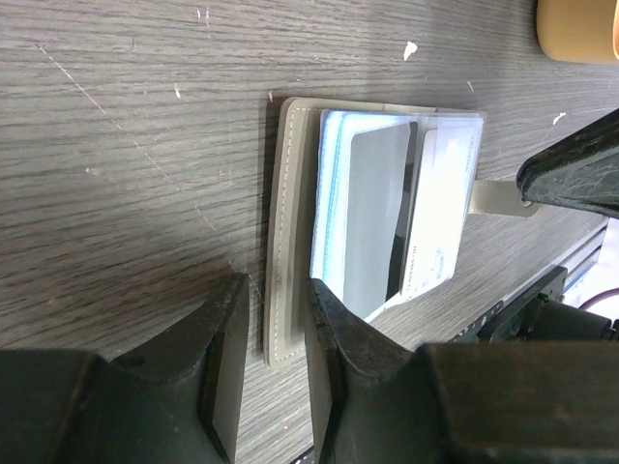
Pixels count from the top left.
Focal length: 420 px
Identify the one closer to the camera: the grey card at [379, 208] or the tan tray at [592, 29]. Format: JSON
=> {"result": "grey card"}
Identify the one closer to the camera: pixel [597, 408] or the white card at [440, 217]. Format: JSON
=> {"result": "pixel [597, 408]"}
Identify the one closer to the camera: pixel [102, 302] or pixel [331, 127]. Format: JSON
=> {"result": "pixel [102, 302]"}
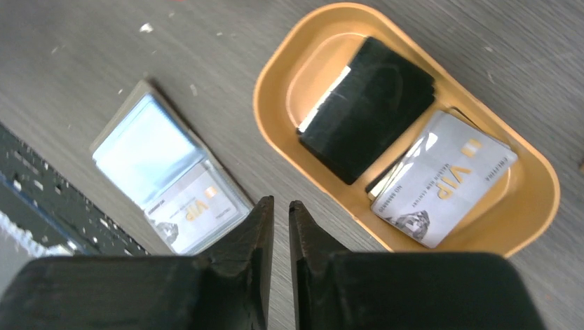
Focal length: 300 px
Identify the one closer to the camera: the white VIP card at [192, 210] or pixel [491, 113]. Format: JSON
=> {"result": "pixel [491, 113]"}
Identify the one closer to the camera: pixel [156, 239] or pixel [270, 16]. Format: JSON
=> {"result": "pixel [270, 16]"}
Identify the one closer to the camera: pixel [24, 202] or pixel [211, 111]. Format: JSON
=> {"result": "pixel [211, 111]"}
